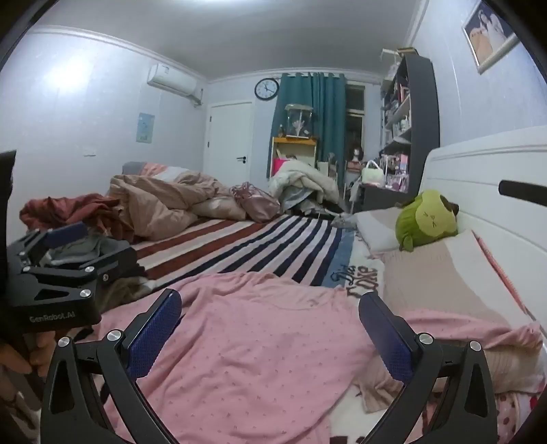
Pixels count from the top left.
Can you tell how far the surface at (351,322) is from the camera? 41.0 centimetres
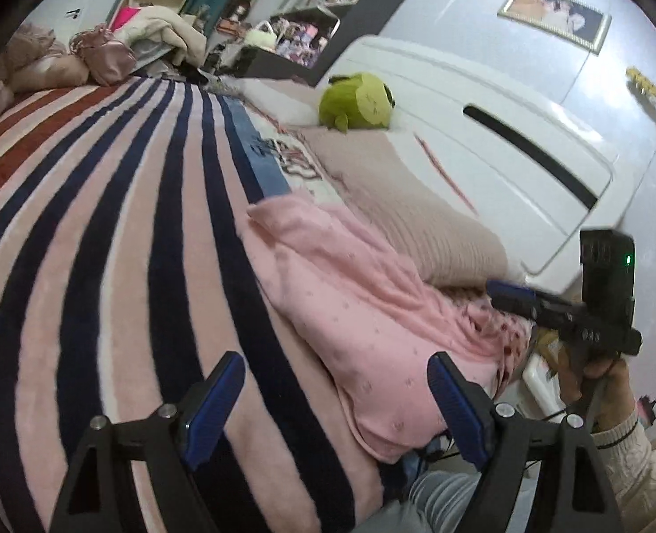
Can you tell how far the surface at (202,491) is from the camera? 9.4 centimetres
